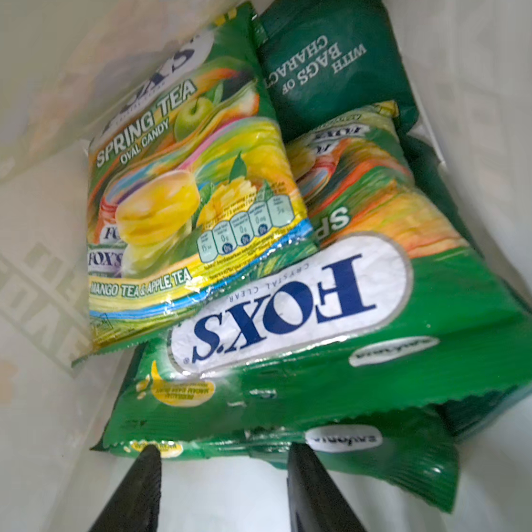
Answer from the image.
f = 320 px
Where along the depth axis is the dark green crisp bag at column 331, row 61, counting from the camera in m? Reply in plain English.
0.163 meters or so.
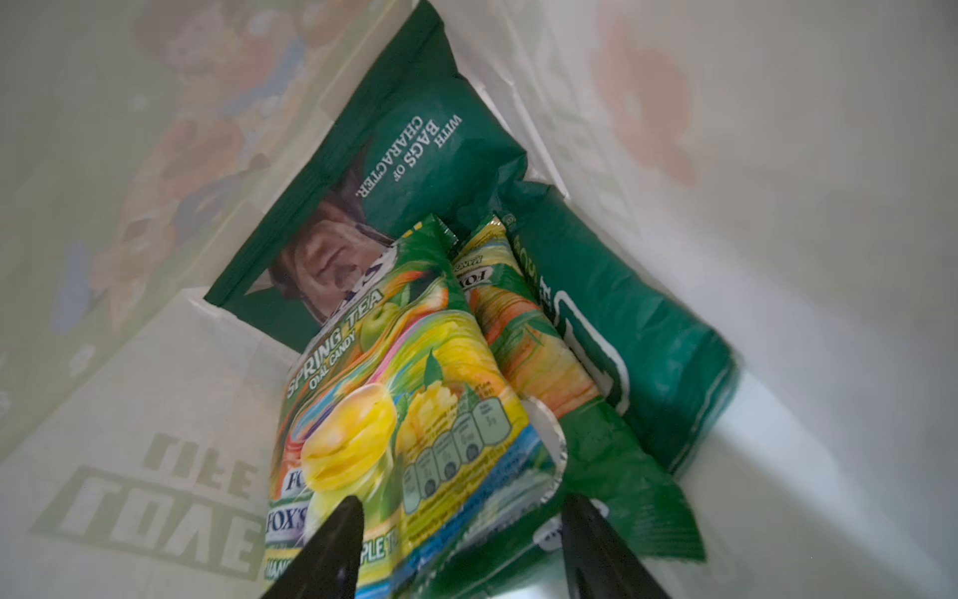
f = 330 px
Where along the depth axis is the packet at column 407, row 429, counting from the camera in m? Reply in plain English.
0.115 meters or so.
